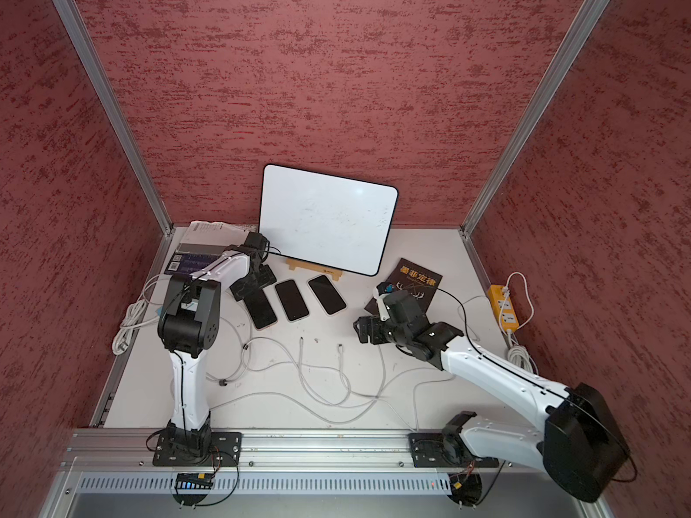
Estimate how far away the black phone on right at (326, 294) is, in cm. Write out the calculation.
Physical span ≈ 15.0 cm
Opposite edges: (313, 276), (339, 311)
Apparent span = √((339 − 313)² + (311 − 276)²) = 44 px
Focal length ≈ 310 px
Depth = focal length × physical span ÷ apparent span = 310 × 15.0 ÷ 44 = 105.7 cm
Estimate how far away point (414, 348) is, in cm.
61.8
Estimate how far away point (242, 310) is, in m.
0.993
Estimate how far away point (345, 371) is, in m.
0.876
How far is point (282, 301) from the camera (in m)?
1.011
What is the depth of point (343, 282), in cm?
106.0
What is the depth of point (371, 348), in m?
0.919
